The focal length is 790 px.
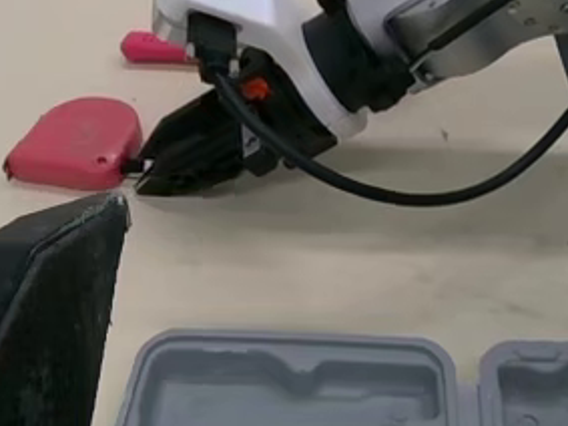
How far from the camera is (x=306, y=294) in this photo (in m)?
0.347

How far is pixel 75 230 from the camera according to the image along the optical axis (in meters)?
0.086

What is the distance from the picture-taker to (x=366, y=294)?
1.128 ft

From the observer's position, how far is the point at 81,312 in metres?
0.087

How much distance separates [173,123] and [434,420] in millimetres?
189

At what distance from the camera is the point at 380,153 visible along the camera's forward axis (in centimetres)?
40.6

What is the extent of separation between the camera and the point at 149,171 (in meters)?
0.392

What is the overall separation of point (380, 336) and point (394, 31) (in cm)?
12.3

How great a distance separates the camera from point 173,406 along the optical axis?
30.6 cm

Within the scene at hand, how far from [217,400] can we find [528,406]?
4.55 inches

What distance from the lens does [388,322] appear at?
332 millimetres

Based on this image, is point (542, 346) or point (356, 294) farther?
point (356, 294)

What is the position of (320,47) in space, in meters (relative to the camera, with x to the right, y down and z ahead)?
(0.016, -0.070, 0.330)

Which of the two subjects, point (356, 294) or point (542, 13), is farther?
point (356, 294)

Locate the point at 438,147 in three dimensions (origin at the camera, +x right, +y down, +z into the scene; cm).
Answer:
(8.1, -3.4, 40.6)

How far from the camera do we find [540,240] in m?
0.356

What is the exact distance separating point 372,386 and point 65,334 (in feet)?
0.769

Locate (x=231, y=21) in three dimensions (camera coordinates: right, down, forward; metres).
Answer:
(-0.020, -0.076, 0.311)

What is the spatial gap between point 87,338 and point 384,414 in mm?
223

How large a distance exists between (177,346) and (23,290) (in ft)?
0.787
